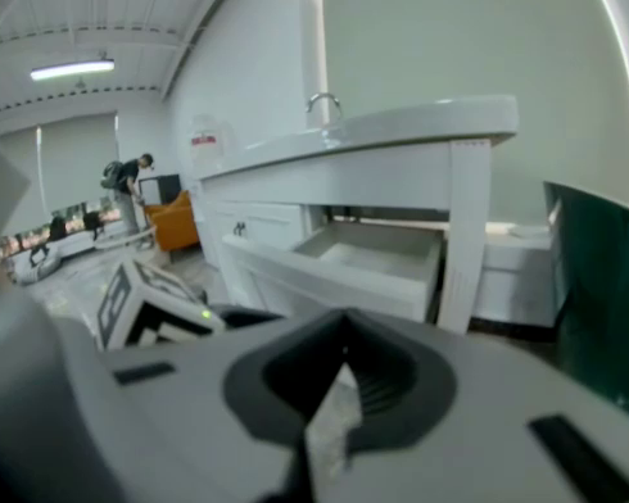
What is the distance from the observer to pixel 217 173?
0.58 metres

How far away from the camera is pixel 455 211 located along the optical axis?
0.21 m

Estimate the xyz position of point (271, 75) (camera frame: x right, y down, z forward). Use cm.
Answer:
(-30.4, -104.5, 88.2)

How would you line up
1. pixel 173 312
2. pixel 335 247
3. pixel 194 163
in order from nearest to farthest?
pixel 173 312 < pixel 335 247 < pixel 194 163

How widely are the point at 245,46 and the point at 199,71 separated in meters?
1.19

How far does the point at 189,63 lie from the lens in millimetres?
1717

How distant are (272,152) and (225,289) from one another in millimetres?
1289

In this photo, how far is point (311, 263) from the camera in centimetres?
19.9

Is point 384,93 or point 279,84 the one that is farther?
point 279,84

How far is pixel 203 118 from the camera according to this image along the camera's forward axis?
131.2cm

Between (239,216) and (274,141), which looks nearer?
(274,141)

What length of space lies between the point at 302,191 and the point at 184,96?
3283 millimetres

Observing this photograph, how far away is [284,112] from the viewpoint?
92.5 cm

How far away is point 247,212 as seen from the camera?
56.8 centimetres

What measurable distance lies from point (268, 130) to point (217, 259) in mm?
1112

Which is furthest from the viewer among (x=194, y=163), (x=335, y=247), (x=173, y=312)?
(x=194, y=163)

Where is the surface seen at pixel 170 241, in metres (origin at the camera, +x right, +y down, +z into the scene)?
(-1.540, -0.051, 1.875)

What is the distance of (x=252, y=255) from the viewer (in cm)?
26.0

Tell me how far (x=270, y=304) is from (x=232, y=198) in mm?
442

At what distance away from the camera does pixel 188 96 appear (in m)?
1.94

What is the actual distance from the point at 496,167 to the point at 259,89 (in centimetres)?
140.9

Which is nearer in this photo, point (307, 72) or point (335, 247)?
point (335, 247)

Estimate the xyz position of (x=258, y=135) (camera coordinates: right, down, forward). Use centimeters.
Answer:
(-39.9, -76.3, 114.8)
